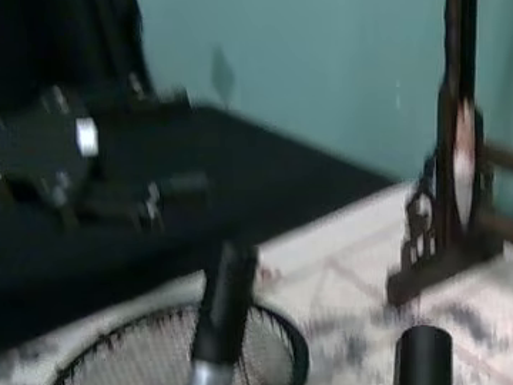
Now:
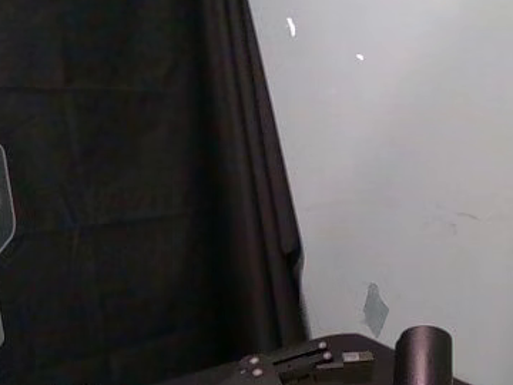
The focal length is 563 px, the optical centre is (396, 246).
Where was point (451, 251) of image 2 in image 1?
[290, 7]
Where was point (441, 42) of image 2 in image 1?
out of view
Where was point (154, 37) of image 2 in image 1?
out of view
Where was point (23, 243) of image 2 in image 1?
out of view
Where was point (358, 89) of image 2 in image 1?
out of view
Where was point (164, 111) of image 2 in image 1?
out of view
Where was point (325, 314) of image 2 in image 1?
[171, 83]
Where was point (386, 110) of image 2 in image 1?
out of view
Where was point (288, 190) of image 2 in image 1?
out of view
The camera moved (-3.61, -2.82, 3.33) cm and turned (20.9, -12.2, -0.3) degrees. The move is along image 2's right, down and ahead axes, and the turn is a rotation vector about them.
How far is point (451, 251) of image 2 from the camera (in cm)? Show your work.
Same point in image 1: (290, 7)
Lens distortion: small
Without the rotation = (290, 7) rotated by (-20.9, 12.2, 0.3) degrees = (416, 228)
Shift in x = 416 - 451 = -35 px
Pixels from centre = 416 - 396 = 20 px
Depth = (focal length · move right - pixels from centre · move ahead) / shift = (563 · (-3.61) - 20 · 3.33) / (-35) = (-2032.43 - 66.6) / (-35) = -2099.03 / (-35) = 60.0 cm
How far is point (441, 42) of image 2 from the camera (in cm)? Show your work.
Same point in image 1: out of view, so can't triangulate
Depth ≈ 56.2 cm
